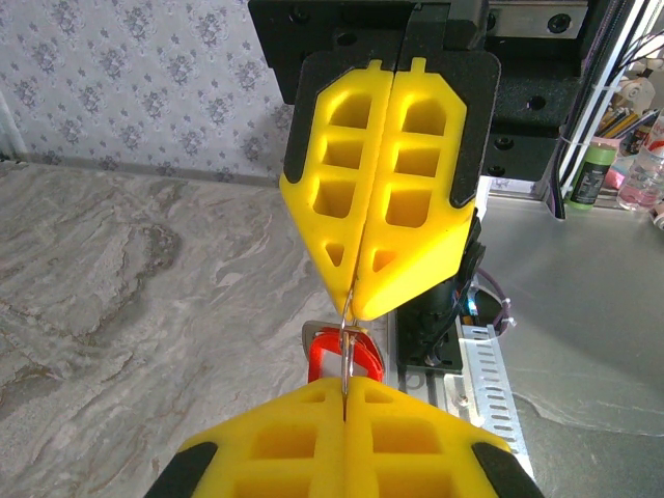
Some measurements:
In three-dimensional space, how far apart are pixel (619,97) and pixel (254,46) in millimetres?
approximately 895 millimeters
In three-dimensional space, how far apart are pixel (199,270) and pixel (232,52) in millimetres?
approximately 364 millimeters
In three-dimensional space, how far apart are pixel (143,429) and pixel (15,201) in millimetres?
approximately 477 millimeters
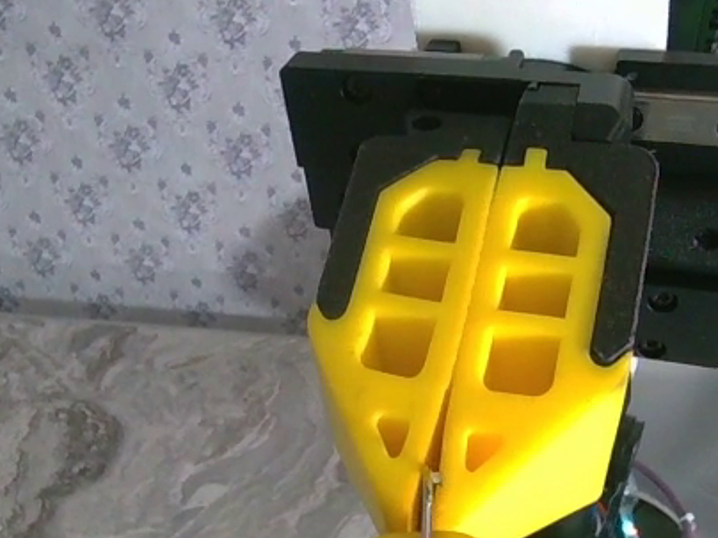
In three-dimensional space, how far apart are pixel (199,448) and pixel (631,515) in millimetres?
approximately 340 millimeters
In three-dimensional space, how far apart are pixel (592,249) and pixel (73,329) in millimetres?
approximately 700 millimeters
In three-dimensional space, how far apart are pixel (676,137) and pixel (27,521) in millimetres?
approximately 500 millimeters
